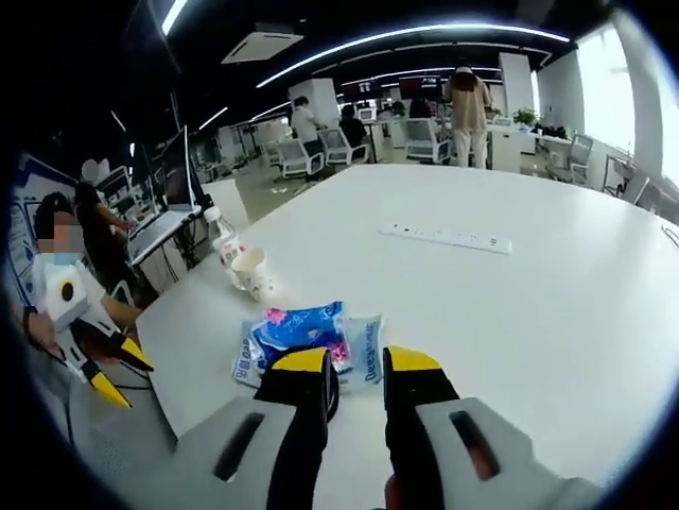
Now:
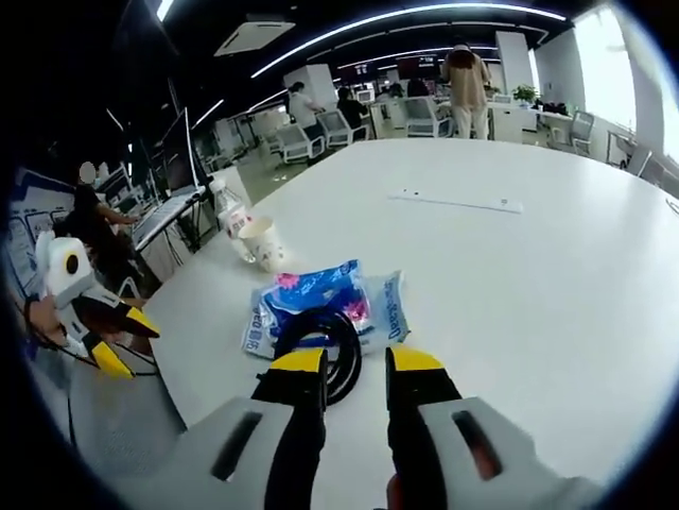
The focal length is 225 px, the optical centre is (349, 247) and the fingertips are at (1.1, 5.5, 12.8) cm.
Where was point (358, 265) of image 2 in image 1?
[342, 306]
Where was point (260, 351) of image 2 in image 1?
[248, 380]
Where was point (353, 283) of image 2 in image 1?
[336, 327]
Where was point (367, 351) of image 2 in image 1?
[345, 390]
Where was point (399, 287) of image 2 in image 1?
[379, 332]
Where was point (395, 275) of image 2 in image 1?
[376, 320]
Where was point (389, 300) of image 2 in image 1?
[369, 343]
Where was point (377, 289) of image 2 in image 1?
[358, 331]
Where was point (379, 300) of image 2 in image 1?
[359, 341]
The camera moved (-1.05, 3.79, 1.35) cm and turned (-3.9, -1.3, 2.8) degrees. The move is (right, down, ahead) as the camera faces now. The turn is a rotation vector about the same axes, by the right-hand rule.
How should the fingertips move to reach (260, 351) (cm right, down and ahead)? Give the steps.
Match in image 1: (248, 380)
Lens distortion: too large to triangulate
Depth by eye ~ 23.8 cm
Right of the camera ~ -10.9 cm
Down from the camera ~ 12.6 cm
Offset = (right, down, depth) - fingertips = (-10.9, 12.6, 23.8) - (1.1, 5.5, 12.8) = (-12.0, 7.1, 11.0) cm
Between the fingers? no
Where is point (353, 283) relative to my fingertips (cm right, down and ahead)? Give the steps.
Match in image 1: (336, 327)
Lens distortion: too large to triangulate
Depth by eye ~ 24.3 cm
Right of the camera = (x - centre x) * depth / focal length = (353 - 349) * 24.3 / 225 = 0.4 cm
Down from the camera = (y - centre y) * depth / focal length = (283 - 247) * 24.3 / 225 = 3.9 cm
Offset = (right, down, depth) - fingertips = (0.4, 3.9, 24.3) - (1.1, 5.5, 12.8) = (-0.7, -1.6, 11.5) cm
Between the fingers? no
